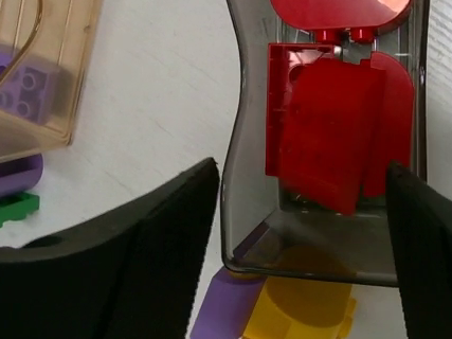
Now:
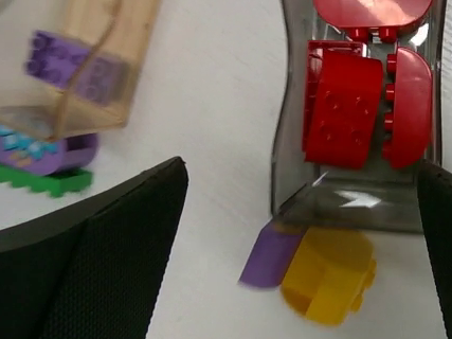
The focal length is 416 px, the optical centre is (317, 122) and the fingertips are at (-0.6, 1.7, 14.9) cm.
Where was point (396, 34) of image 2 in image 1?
[373, 34]
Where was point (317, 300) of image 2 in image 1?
out of view
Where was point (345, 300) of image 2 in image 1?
out of view
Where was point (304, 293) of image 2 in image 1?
out of view
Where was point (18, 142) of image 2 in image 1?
out of view
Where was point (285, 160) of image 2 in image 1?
[239, 191]
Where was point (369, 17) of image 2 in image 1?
[340, 15]
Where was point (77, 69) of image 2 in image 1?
out of view
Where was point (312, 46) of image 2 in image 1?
[274, 50]
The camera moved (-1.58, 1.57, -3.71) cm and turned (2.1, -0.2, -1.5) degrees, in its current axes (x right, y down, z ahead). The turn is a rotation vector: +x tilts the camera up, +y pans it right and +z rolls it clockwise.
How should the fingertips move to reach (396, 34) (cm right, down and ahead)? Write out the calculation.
Same point in image 1: (373, 34)
Lens distortion: small
With the camera's turn undone = (373, 34) rotated by (-2.1, 0.2, 1.5) degrees = (376, 51)
Parallax in x = 376 - 396 = -20 px
Pixels from centre = 376 - 317 = 59 px
Depth = (focal length * move right - pixels from centre * move ahead) / parallax = (416 * (-1.58) - 59 * (-3.71)) / (-20) = (-657.28 - (-218.89)) / (-20) = -438.39 / (-20) = 21.9 cm
Right of the camera = (x - centre x) * depth / focal length = (396 - 317) * 21.9 / 416 = 4.2 cm
Down from the camera = (y - centre y) * depth / focal length = (34 - 122) * 21.9 / 416 = -4.6 cm
Offset = (right, down, depth) - fingertips = (4.2, -4.6, 21.9) - (-0.6, 1.7, 14.9) = (4.8, -6.3, 7.0) cm
Between the fingers? no
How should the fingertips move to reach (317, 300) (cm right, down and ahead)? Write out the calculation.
Same point in image 1: out of view, so can't triangulate
Estimated depth ~ 20.3 cm
Right of the camera = (x - centre x) * depth / focal length = (317 - 317) * 20.3 / 416 = 0.0 cm
Down from the camera = (y - centre y) * depth / focal length = (300 - 122) * 20.3 / 416 = 8.7 cm
Offset = (right, down, depth) - fingertips = (0.0, 8.7, 20.3) - (-0.6, 1.7, 14.9) = (0.6, 7.0, 5.4) cm
Between the fingers? no
